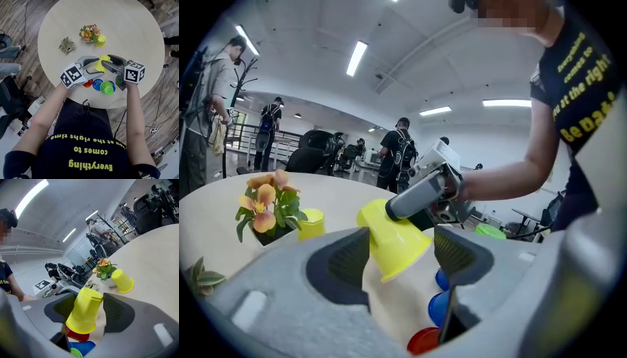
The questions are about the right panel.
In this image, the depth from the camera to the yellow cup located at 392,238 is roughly 8.8 centimetres.
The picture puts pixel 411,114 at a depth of 446.6 centimetres.
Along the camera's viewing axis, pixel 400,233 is 9.3 centimetres out.
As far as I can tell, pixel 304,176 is 47.2 centimetres from the camera.
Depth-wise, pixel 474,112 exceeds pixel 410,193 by 269.9 centimetres.
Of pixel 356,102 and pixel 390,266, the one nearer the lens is pixel 390,266.
